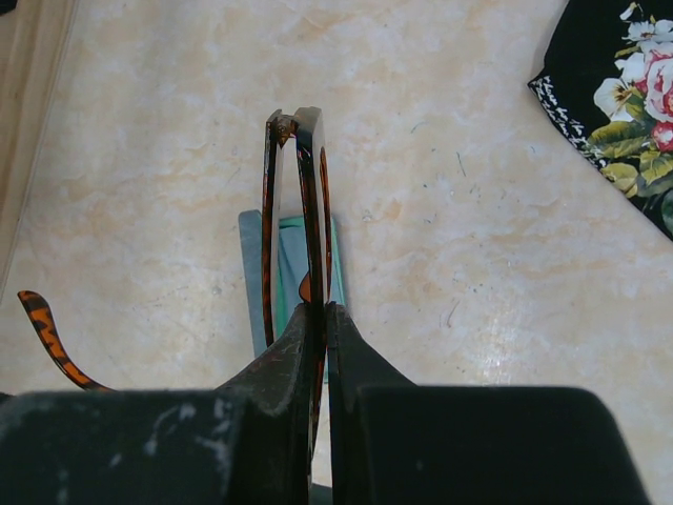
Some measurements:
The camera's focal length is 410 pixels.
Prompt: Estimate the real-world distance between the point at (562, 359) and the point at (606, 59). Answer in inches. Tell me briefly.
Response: Around 10.4 inches, point to point.

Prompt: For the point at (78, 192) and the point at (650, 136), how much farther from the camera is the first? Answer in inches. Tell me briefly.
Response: Looks like 4.5 inches.

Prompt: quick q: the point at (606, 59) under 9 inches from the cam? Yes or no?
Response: no

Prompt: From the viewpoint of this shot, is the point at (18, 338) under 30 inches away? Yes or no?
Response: yes

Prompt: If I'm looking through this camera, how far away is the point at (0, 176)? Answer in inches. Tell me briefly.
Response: Maybe 17.2 inches.

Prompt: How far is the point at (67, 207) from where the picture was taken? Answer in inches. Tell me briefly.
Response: That's 18.0 inches.

